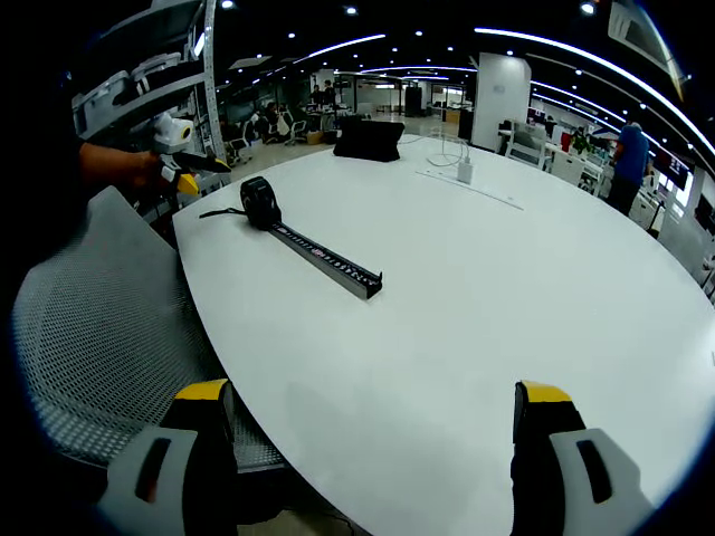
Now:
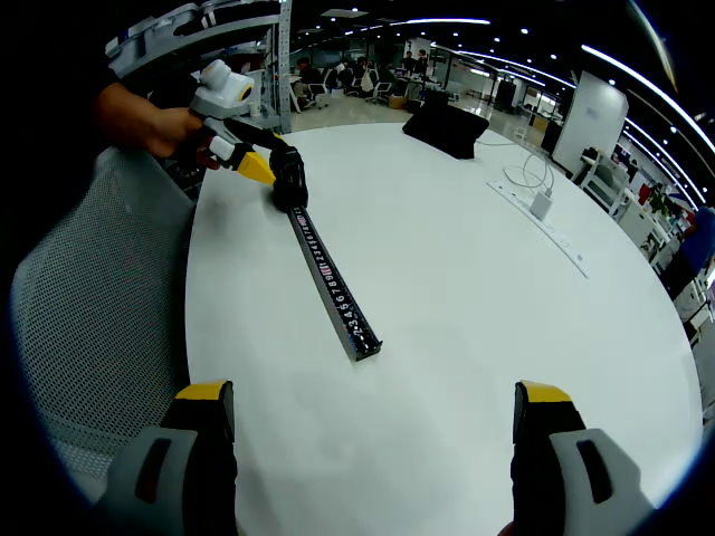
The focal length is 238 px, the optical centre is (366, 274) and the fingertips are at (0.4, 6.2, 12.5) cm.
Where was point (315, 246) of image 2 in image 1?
[301, 241]
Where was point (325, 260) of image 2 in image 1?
[315, 247]
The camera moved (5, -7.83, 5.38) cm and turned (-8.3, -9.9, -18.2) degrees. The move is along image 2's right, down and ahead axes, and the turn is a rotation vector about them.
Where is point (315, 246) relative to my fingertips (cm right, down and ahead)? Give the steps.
In image 1: (301, 241)
Lens distortion: small
With the camera's turn undone = (301, 241) rotated by (8.3, 9.9, 18.2) degrees = (360, 194)
Shift in y = 194 - 246 = -52 px
Pixels from centre = 194 - 274 = -80 px
Depth = (focal length × move down - pixels from centre × move ahead) / shift = (238 × (-7.83) - (-80) × 5.38) / (-52) = (-1863.54 - (-430.4)) / (-52) = -1433.14 / (-52) = 27.6 cm
Right of the camera ≈ -6.0 cm
Down from the camera ≈ -3.4 cm
From the fingertips = (right, down, depth) - fingertips = (-6.0, -3.4, 27.6) - (0.4, 6.2, 12.5) = (-6.4, -9.6, 15.1) cm
If I closed now, would that point be between the fingertips? no
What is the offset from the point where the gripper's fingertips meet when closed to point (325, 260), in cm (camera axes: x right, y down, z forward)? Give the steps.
In image 1: (315, 247)
Lens distortion: small
With the camera's turn undone = (315, 247) rotated by (8.3, 9.9, 18.2) degrees = (372, 204)
Shift in y = 204 - 260 = -56 px
Pixels from centre = 204 - 274 = -70 px
Depth = (focal length × move down - pixels from centre × move ahead) / shift = (238 × (-7.83) - (-70) × 5.38) / (-56) = (-1863.54 - (-376.6)) / (-56) = -1486.94 / (-56) = 26.6 cm
Right of the camera = (x - centre x) × depth / focal length = (325 - 366) × 26.6 / 238 = -4.6 cm
Down from the camera = (y - centre y) × depth / focal length = (260 - 274) × 26.6 / 238 = -1.6 cm
From the fingertips = (right, down, depth) - fingertips = (-4.6, -1.6, 26.6) - (0.4, 6.2, 12.5) = (-5.0, -7.8, 14.1) cm
If I closed now, would that point be between the fingertips? no
